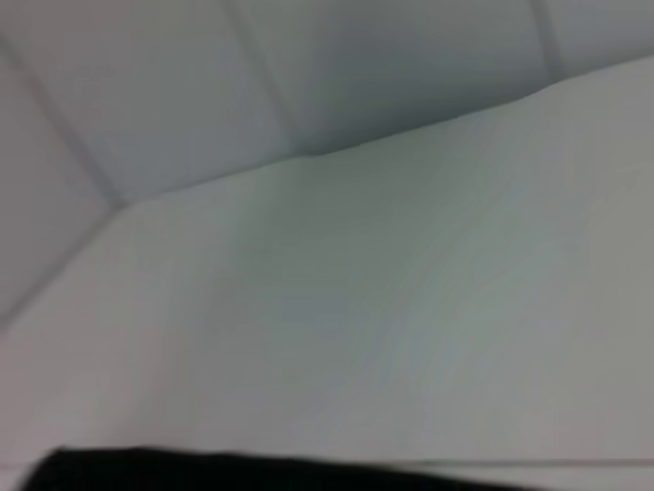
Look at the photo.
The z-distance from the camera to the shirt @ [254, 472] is 45.5 centimeters.
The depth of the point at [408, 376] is 47.1 centimeters.
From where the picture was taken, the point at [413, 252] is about 61.3 centimeters away.
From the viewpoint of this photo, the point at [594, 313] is 44.7 centimeters away.
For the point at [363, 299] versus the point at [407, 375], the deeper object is the point at [363, 299].
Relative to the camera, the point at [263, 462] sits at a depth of 46.0 centimeters.
